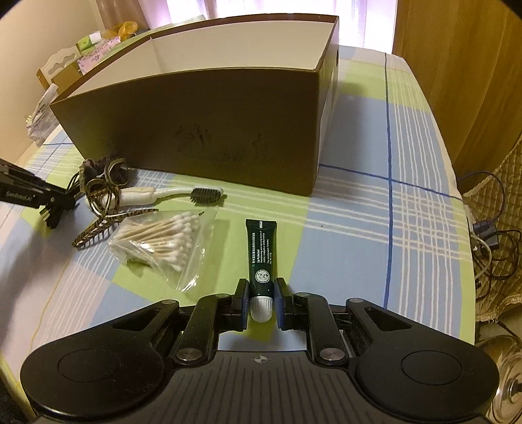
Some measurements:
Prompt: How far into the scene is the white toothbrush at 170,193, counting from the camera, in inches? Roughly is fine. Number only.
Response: 9

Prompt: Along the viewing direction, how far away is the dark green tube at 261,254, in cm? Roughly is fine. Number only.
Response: 17

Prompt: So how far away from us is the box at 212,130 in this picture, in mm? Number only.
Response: 184

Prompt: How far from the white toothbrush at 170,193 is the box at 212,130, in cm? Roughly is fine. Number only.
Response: 9

